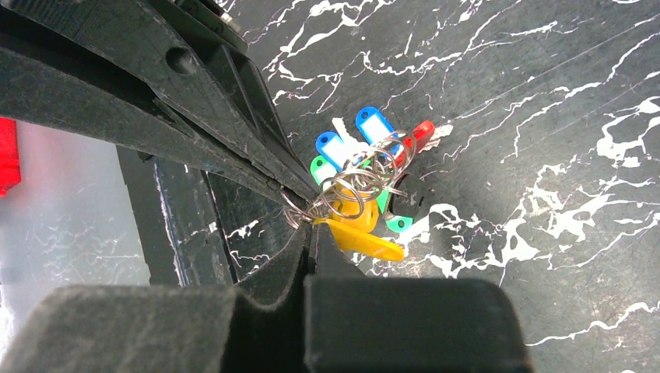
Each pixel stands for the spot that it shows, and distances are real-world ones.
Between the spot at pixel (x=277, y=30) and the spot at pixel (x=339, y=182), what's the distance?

24.7 centimeters

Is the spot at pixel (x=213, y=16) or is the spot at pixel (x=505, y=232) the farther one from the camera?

the spot at pixel (x=505, y=232)

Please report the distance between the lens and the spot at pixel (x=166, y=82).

11.0 centimeters

